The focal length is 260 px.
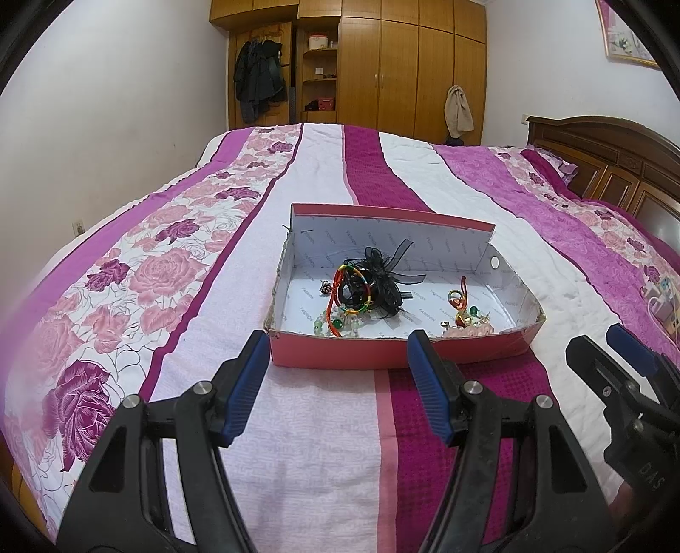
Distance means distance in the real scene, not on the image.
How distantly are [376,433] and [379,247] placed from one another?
8.87 inches

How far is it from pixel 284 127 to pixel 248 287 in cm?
114.5

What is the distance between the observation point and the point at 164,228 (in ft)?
1.371

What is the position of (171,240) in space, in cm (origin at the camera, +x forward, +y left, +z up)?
(37.2, 27.3, 5.0)

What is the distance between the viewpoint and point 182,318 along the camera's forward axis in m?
0.246

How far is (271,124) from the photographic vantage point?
8.549 ft

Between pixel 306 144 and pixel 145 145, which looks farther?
pixel 145 145

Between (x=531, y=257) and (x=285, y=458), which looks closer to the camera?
(x=285, y=458)

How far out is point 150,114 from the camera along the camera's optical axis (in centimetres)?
135.8

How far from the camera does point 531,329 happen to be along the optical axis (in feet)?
0.652

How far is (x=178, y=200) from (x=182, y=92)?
2.077 meters

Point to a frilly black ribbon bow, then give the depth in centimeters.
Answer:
[384,282], 26.3 centimeters

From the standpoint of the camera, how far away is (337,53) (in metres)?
2.071

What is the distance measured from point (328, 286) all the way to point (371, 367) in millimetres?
112

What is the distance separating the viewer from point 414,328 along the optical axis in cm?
25.5

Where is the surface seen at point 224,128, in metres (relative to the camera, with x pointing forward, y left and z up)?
(2.668, 1.362, 1.754)

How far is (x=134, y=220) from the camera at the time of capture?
0.465 m

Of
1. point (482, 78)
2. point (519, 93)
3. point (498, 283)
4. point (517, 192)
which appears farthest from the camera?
point (482, 78)
